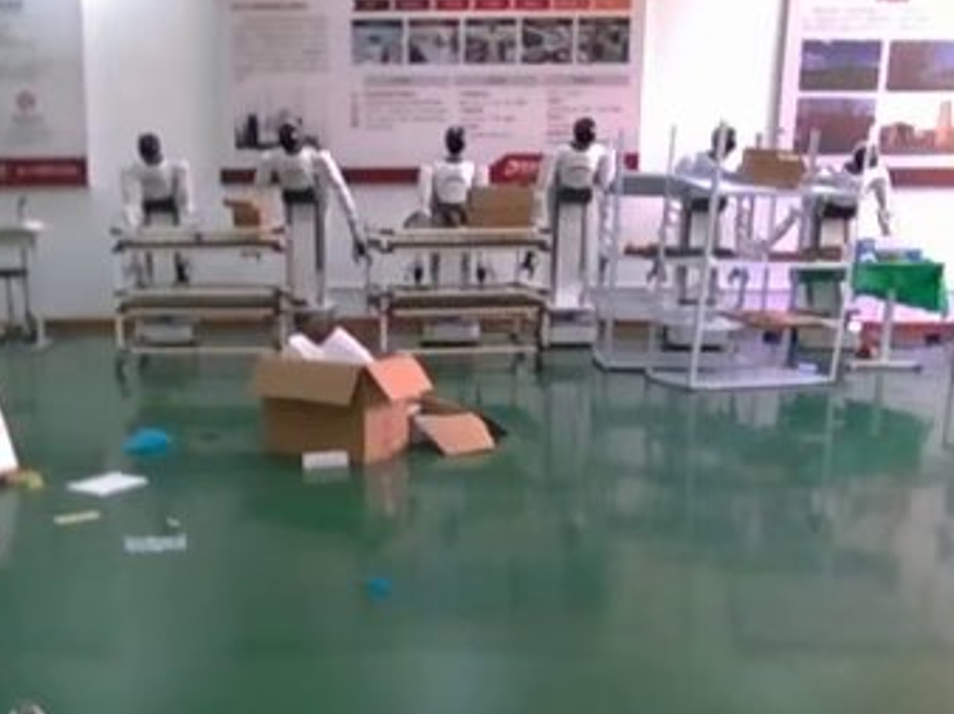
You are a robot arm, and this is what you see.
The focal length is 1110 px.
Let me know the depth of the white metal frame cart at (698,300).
680.8 centimeters
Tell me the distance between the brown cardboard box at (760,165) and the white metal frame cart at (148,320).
385.2 centimeters
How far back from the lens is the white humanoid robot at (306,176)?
712.0 centimeters
